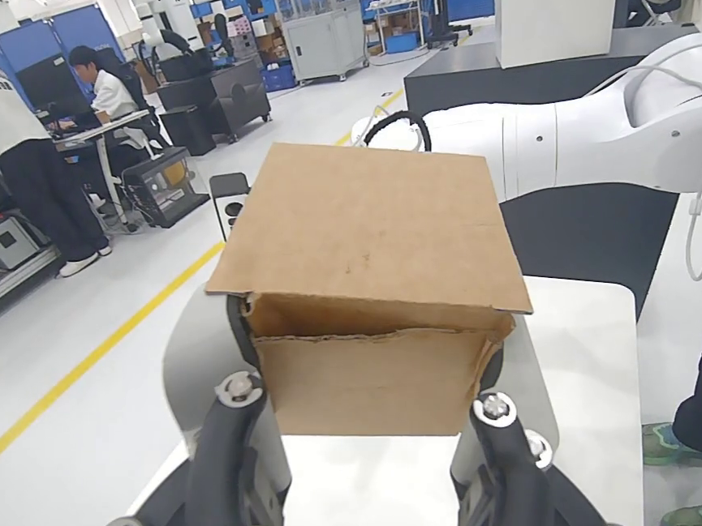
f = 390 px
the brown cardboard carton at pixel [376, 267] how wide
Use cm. about 8.3 cm
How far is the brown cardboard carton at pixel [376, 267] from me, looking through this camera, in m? about 0.105 m
